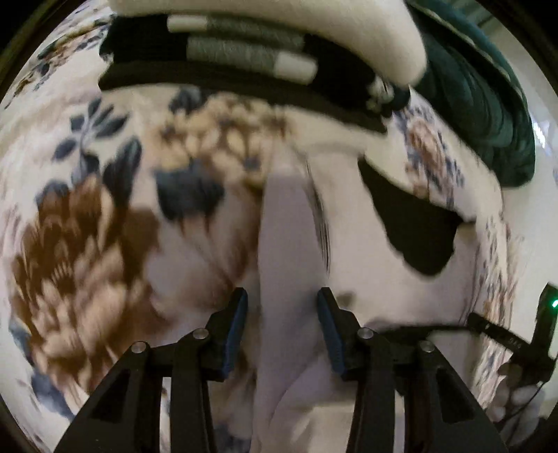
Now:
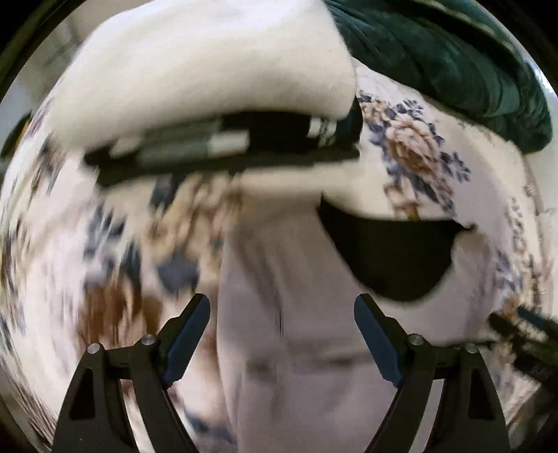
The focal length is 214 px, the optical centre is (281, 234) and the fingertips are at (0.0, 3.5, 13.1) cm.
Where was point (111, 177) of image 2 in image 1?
[125, 70]
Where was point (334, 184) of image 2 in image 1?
[369, 148]
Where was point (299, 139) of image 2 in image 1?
[352, 93]
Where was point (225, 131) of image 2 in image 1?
[296, 52]
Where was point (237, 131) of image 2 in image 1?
[308, 57]
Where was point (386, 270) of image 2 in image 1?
[410, 238]
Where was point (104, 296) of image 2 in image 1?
[69, 209]
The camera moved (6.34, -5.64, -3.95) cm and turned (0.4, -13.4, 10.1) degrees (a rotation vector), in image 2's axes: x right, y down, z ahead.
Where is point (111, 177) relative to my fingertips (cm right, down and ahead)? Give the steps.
Same point in image 1: (125, 70)
Lens distortion: too large to triangulate
Estimated depth ≈ 18.1 cm
Right of the camera ≈ -19.6 cm
Down from the camera ≈ -6.6 cm
From the fingertips = (right, down, depth) − fingertips = (-19.6, -6.6, 18.1) − (0.0, 3.5, 13.1) = (-19.6, -10.1, 5.0) cm
Between the fingers? no
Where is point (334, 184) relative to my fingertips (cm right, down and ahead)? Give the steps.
Same point in image 1: (369, 148)
Lens distortion: too large to triangulate
Estimated depth ≈ 21.0 cm
Right of the camera ≈ 5.4 cm
Down from the camera ≈ -5.1 cm
From the fingertips = (right, down, depth) − fingertips = (5.4, -5.1, 21.0) − (0.0, 3.5, 13.1) = (5.4, -8.6, 7.9) cm
Between the fingers? no
